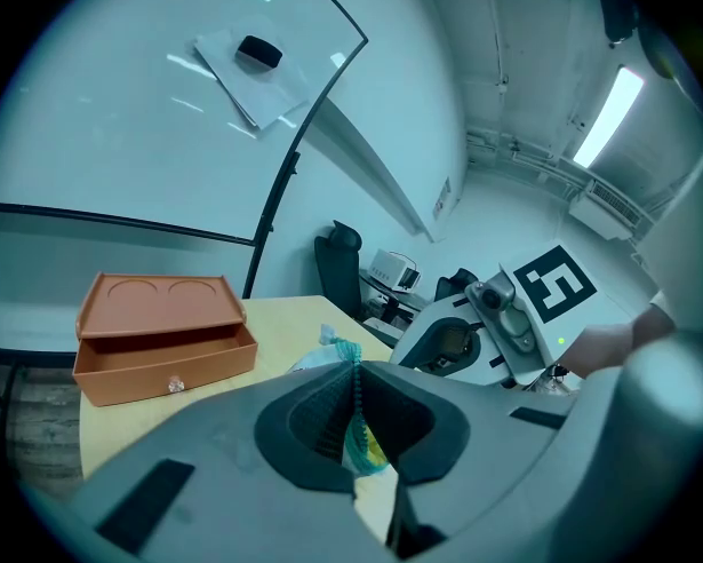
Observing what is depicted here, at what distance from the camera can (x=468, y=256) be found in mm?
2451

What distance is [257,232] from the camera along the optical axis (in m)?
0.50

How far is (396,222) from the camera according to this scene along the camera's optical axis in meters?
1.69

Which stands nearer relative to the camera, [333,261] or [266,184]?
[266,184]

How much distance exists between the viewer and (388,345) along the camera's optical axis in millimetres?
669

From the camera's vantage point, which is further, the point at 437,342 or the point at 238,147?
the point at 238,147

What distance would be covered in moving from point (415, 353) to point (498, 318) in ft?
0.25

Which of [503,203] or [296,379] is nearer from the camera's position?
[296,379]

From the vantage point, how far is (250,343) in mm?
233

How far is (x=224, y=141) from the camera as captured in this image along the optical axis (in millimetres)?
290

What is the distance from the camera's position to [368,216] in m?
1.33

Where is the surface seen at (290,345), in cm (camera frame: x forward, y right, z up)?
(33.4, -12.4, -13.1)

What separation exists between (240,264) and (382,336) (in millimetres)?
754

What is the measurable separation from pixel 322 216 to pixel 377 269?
1.961ft

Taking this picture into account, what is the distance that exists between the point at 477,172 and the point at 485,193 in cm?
44.9

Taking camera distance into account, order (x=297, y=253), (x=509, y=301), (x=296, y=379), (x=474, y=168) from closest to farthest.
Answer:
1. (x=296, y=379)
2. (x=509, y=301)
3. (x=297, y=253)
4. (x=474, y=168)

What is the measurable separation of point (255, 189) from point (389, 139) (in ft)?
2.90

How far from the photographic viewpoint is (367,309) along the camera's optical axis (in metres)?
1.97

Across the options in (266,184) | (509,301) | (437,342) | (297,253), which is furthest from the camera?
(297,253)

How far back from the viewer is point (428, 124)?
1.02 m

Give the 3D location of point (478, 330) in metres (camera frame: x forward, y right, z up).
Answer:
(0.129, 0.111, -0.043)

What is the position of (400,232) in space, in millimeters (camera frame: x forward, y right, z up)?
(1873, 557, 550)

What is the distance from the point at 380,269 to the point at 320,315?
924 mm
